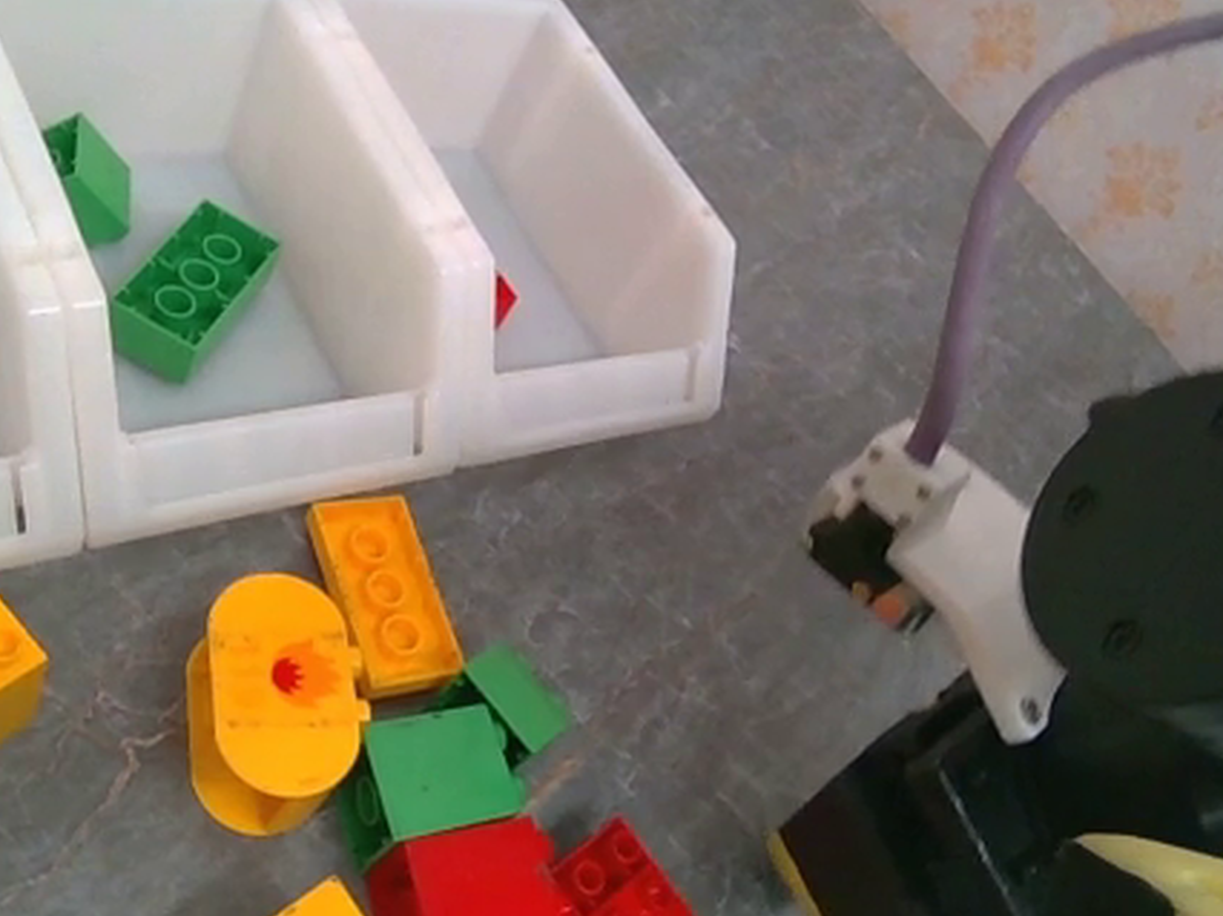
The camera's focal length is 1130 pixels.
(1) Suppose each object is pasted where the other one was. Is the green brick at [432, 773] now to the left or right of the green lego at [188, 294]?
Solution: Left.
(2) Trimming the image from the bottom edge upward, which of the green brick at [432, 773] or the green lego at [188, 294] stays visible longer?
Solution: The green lego.
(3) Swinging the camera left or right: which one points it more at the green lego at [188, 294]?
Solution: Left.
